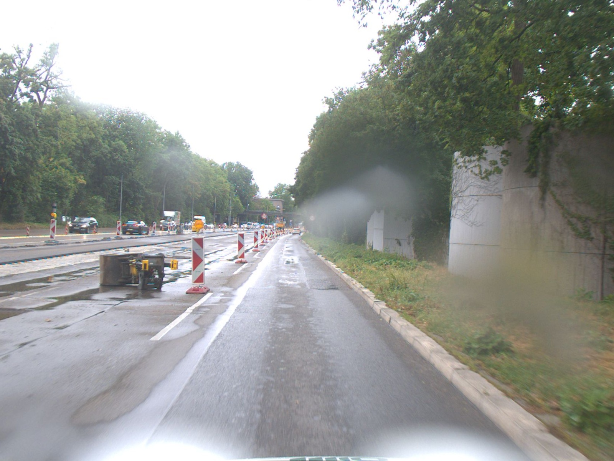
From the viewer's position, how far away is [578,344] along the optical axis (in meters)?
7.40

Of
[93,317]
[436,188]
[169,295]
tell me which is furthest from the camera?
[436,188]

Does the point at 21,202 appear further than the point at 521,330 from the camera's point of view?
Yes

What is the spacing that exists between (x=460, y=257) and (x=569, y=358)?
14.0m

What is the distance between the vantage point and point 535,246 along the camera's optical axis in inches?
595

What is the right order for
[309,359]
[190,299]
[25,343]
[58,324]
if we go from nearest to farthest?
[309,359] → [25,343] → [58,324] → [190,299]

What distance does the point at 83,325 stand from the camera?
941 centimetres

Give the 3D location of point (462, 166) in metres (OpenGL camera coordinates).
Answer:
(5.23, 2.04, -20.85)

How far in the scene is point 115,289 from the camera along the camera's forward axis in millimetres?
14952

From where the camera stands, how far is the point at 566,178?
48.0ft

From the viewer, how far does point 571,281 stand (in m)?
14.6

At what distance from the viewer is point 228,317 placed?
1051cm

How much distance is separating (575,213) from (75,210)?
69.7 meters

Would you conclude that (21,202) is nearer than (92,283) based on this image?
No

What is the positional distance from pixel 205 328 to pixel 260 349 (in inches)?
69.9

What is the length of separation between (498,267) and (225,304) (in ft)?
33.7

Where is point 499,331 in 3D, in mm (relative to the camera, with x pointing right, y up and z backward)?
(2348, -1172, -7550)

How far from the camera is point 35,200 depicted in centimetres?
5814

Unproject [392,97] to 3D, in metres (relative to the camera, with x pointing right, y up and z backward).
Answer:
(4.92, 7.37, -35.83)

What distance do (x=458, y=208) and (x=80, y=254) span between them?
16.4 m

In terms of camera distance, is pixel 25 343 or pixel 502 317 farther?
pixel 502 317

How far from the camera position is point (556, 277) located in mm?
14878

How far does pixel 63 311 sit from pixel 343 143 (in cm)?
2751
